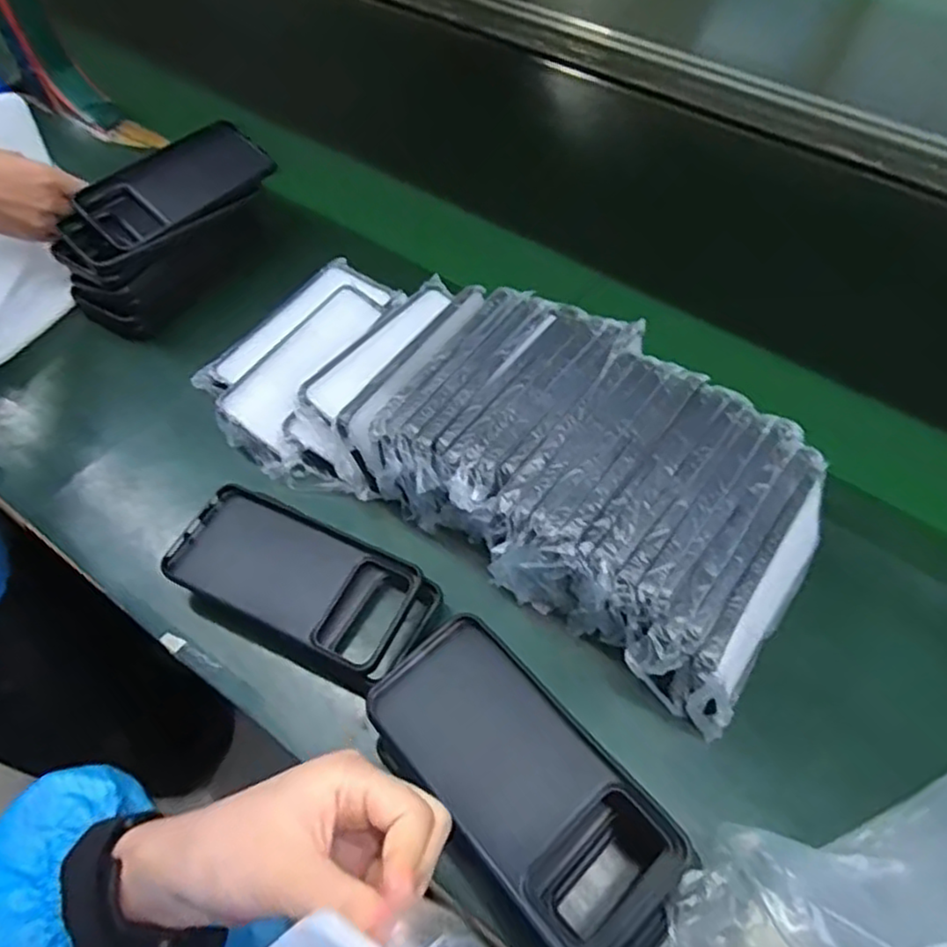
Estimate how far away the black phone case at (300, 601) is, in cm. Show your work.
Edges: (197, 515), (409, 649)
Real span ≈ 16.9 cm
Span in the image = sqrt((409 - 197)^2 + (649 - 515)^2) = 251 px
Focal length ≈ 700 px
Depth = focal length * real span / span in the image = 700 * 16.9 / 251 = 47.1 cm
